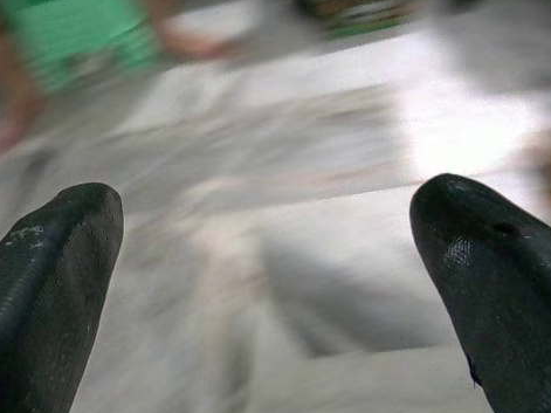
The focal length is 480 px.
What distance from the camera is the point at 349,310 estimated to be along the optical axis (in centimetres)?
80.1

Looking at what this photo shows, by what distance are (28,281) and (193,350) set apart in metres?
0.791

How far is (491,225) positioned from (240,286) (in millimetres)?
790

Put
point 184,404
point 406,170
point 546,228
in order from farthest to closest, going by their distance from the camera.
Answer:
point 406,170 → point 184,404 → point 546,228

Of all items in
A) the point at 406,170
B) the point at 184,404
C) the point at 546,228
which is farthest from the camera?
the point at 406,170

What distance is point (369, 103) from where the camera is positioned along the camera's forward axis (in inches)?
40.20

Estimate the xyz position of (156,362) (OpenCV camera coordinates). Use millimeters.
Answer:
(-204, 265, 811)

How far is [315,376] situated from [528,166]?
52.4cm

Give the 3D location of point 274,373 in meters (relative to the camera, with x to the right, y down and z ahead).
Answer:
(-0.003, 0.265, 0.769)

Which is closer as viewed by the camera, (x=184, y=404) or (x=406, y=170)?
(x=184, y=404)

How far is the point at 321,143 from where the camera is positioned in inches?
38.69

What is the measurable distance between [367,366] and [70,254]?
2.426 ft

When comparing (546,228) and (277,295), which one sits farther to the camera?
(277,295)

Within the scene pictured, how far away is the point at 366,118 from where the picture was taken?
3.267 feet

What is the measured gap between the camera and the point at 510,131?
911 mm

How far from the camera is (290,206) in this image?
0.914 m

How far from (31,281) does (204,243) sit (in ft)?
2.798

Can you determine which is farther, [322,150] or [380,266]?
[322,150]

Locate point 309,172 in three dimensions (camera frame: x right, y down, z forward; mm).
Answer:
(66, -68, 948)

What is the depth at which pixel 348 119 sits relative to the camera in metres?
1.007

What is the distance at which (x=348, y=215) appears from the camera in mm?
881

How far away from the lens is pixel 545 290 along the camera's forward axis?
6.5 cm

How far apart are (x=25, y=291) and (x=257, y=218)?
0.853m
